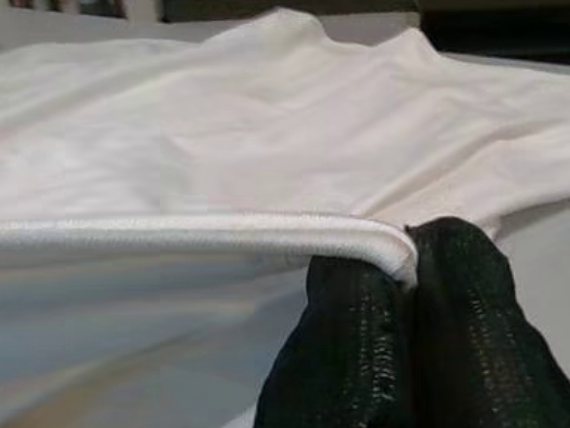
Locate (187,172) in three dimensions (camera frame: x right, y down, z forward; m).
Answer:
(-0.058, -0.025, 0.364)

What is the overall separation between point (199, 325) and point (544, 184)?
0.269m

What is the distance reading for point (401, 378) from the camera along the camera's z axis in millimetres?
62

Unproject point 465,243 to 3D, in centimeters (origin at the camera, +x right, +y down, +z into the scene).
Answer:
(2.5, 0.4, 8.0)

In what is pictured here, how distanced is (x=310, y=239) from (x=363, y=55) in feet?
1.615

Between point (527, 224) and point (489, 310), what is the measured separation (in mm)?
268

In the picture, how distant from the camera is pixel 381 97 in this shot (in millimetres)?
464

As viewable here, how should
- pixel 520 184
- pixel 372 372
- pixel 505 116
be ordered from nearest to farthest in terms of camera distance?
1. pixel 372 372
2. pixel 520 184
3. pixel 505 116

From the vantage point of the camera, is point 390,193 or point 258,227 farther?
point 390,193

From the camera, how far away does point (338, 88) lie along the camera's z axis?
0.484 meters

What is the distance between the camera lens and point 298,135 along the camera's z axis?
42.0cm

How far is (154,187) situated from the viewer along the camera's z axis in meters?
0.341

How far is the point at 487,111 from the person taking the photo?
16.36 inches

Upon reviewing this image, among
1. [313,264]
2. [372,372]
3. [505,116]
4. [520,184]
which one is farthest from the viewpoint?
[505,116]

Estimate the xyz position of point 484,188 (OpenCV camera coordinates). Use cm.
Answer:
(11.0, -1.4, 31.7)

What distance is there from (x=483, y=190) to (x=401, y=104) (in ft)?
0.485

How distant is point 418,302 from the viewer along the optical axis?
0.253 feet

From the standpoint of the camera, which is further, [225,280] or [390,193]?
[390,193]

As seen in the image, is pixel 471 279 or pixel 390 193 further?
pixel 390 193

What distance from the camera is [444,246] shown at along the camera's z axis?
0.080 m

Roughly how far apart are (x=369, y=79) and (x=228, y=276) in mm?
424

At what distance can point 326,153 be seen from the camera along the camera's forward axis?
1.300 ft
